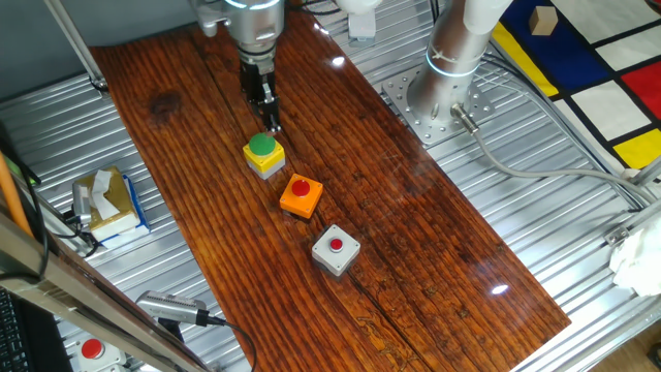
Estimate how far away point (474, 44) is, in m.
0.997
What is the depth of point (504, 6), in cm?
92.4
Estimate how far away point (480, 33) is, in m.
0.970
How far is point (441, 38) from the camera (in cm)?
101.8
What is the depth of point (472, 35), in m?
0.971
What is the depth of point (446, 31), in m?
0.995
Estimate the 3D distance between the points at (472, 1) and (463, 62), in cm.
17.6
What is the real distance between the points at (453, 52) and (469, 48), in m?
0.033
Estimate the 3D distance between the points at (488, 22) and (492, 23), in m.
0.018
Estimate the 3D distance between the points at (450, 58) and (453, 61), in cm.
1.0
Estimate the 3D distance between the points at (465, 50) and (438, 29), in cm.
7.3
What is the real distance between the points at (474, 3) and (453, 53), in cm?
14.9
